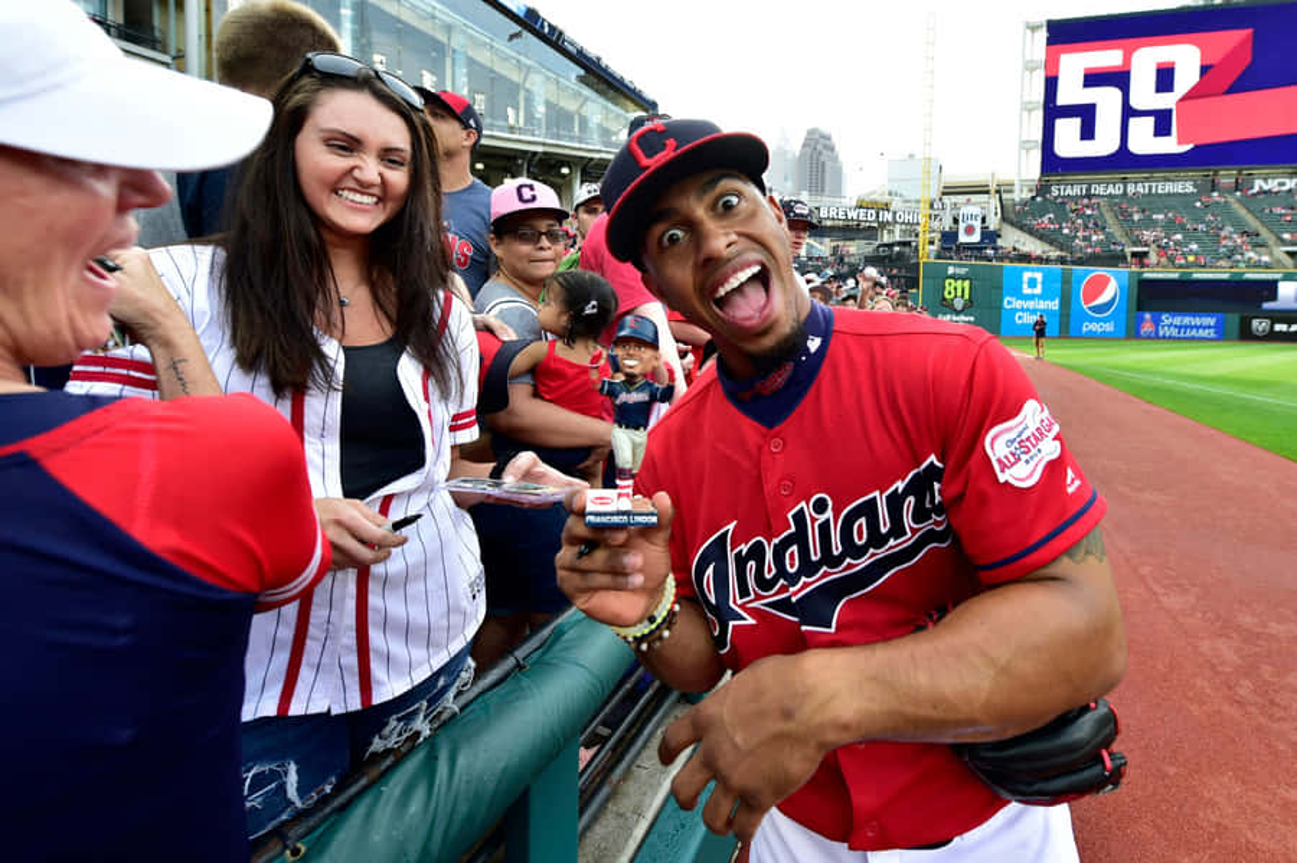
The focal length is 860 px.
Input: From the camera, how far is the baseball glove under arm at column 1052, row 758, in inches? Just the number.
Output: 32.9
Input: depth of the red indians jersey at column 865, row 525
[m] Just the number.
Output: 0.916
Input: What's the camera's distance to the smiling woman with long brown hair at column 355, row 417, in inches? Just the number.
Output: 40.9
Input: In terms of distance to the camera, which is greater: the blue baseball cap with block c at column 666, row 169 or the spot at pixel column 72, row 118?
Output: blue baseball cap with block c at column 666, row 169
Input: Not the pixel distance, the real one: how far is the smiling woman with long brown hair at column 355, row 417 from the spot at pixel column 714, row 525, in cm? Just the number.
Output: 44.8
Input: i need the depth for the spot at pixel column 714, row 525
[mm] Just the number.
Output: 1000
